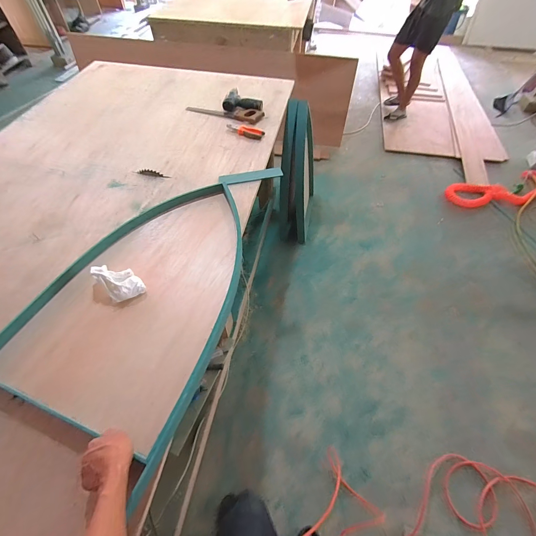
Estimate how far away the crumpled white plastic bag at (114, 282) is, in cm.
79.1
